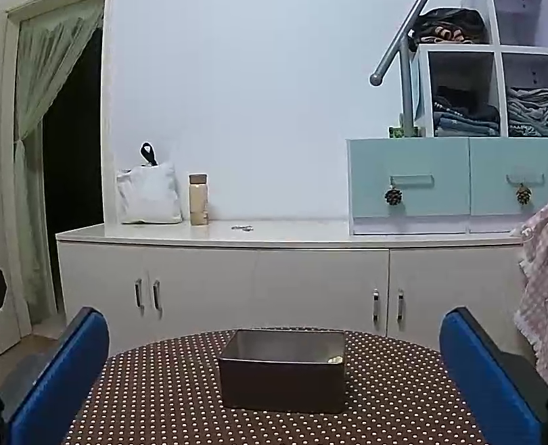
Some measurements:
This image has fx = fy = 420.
Depth estimate for point x=1, y=6, please.
a. 4 feet
b. 6 feet
Answer: b
Depth estimate for point x=67, y=180, please.
a. 1 foot
b. 2 feet
c. 8 feet
d. 4 feet
Answer: c
Depth estimate for point x=503, y=69, please.
a. 4 feet
b. 8 feet
Answer: a
